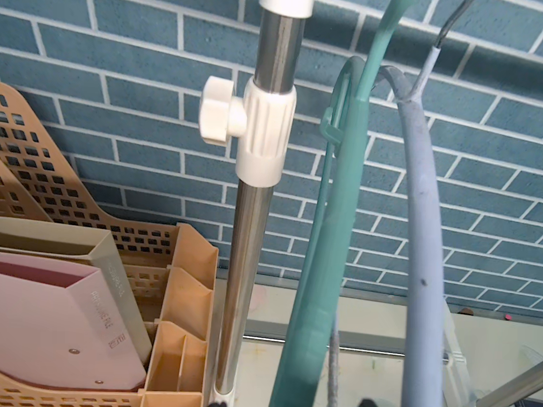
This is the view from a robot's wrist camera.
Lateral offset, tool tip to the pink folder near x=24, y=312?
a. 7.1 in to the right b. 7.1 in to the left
b
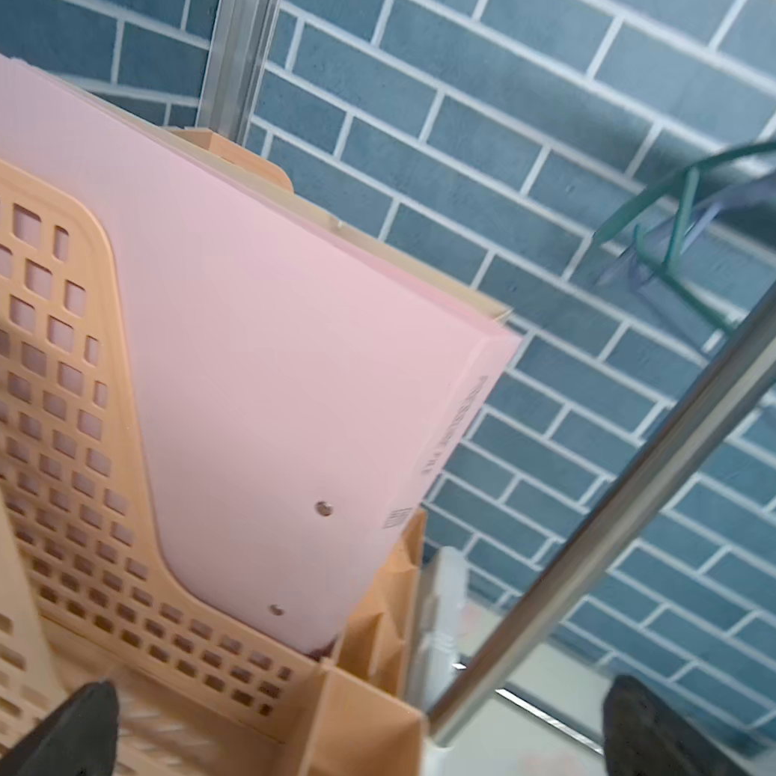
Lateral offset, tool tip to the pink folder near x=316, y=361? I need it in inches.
0.7 in to the left
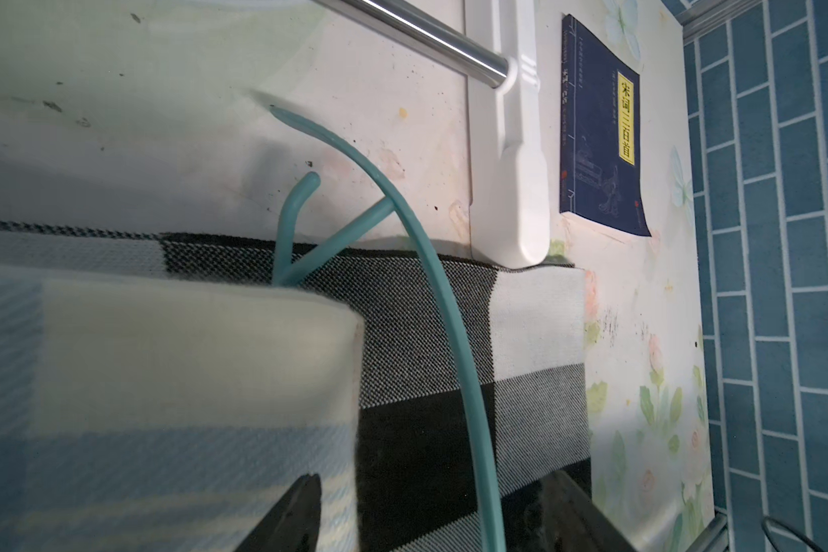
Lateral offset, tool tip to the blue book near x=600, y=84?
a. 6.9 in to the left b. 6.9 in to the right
b
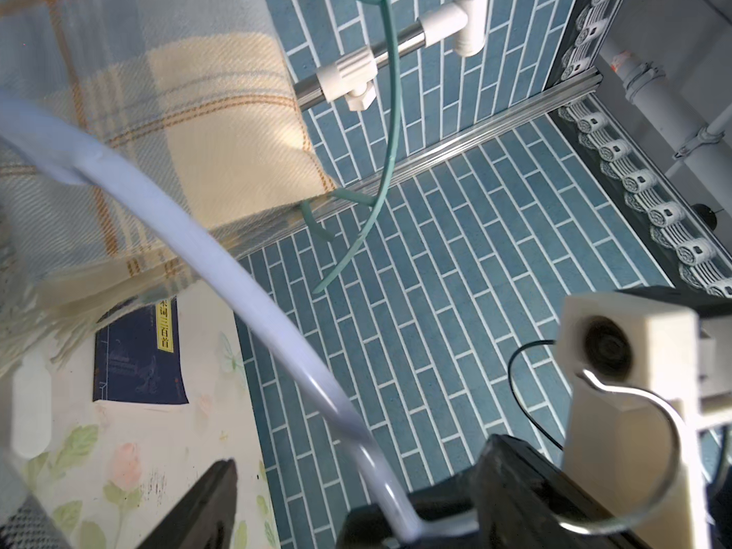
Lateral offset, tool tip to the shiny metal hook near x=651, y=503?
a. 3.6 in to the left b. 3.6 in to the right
b
